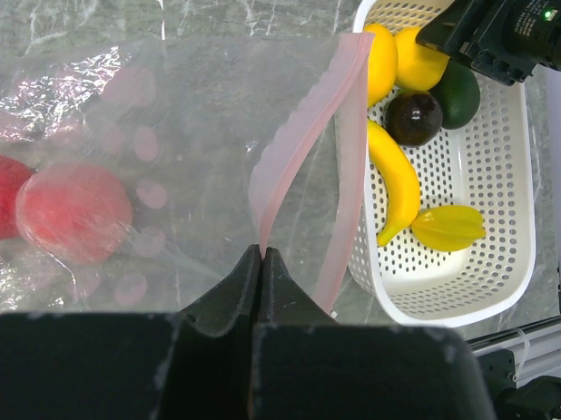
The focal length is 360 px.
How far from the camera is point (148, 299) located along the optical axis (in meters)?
0.324

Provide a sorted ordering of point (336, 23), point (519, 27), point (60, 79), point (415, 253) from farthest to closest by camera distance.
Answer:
point (415, 253) → point (336, 23) → point (60, 79) → point (519, 27)

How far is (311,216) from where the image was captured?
0.406m

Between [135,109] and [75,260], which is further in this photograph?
[135,109]

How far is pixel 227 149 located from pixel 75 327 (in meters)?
0.330

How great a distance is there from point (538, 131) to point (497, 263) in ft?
0.879

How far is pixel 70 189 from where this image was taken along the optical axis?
0.290 m

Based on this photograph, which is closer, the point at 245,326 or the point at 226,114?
the point at 245,326

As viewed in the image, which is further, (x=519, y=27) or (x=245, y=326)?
(x=519, y=27)

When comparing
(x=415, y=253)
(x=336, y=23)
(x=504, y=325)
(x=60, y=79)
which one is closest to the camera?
(x=60, y=79)

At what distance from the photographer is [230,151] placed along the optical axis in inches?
13.92

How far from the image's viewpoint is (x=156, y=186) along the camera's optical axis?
335 millimetres

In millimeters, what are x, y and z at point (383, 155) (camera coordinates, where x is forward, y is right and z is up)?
(402, 117, 62)

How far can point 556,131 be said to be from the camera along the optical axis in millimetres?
605

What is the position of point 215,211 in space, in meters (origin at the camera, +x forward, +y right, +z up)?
(0.349, -0.064, -0.002)

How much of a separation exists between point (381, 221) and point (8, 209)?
14.74 inches

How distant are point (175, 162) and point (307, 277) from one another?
188 millimetres

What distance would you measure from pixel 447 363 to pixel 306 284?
0.377 meters

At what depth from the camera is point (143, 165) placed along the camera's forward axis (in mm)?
332

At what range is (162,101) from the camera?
1.106 feet

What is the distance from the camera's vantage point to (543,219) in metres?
0.563

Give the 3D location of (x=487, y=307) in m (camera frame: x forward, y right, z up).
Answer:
(0.391, 0.231, -0.108)

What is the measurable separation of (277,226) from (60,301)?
21.5 centimetres
